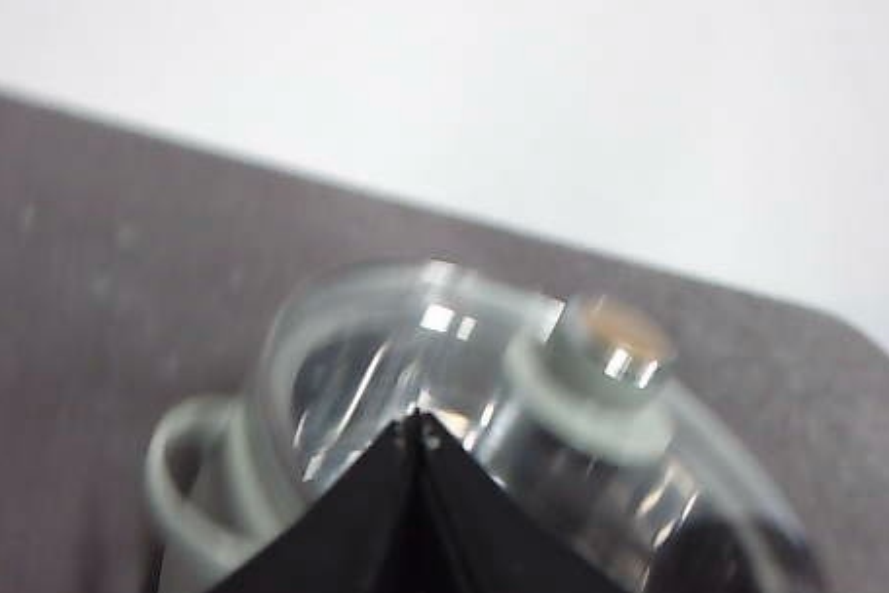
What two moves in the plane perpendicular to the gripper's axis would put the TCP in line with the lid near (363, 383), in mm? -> 23mm left, then 120mm down
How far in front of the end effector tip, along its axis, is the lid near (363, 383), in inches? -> Roughly 10in
